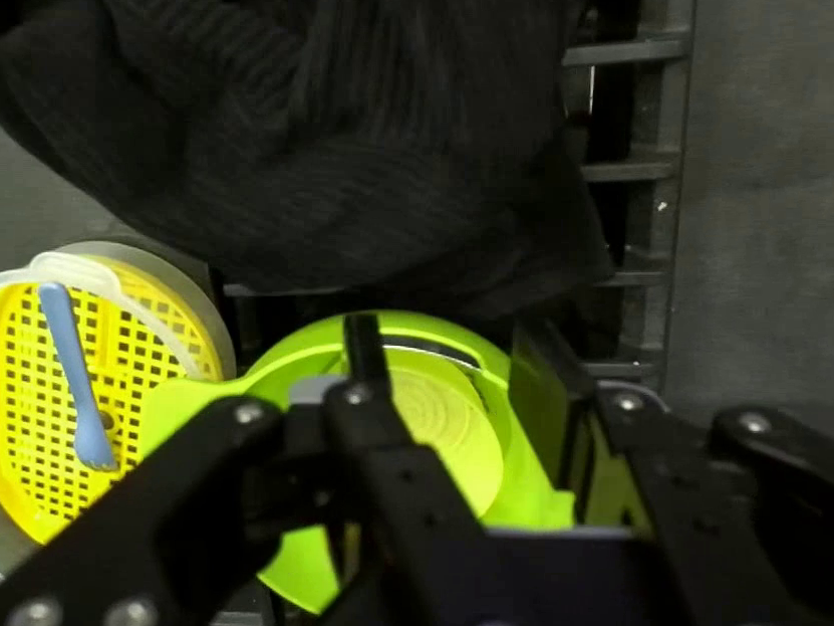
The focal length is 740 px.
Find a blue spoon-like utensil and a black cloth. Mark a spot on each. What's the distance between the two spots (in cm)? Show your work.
Blue spoon-like utensil: pixel (78, 377), depth ≈ 42.5 cm
Black cloth: pixel (281, 130), depth ≈ 32.9 cm
Gap across the image ≈ 17.2 cm
Depth gap = 42.5 - 32.9 = 9.6 cm
Total distance = sqrt(gap across the image^2 + depth gap^2) = sqrt(17.2^2 + 9.6^2) = 19.7 cm
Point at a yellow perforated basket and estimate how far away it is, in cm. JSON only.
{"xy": [24, 413], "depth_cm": 48.7}
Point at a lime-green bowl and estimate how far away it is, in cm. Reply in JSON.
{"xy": [451, 421], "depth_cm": 38.4}
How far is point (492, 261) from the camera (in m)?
0.376
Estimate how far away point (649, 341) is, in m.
0.417
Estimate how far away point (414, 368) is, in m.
0.369
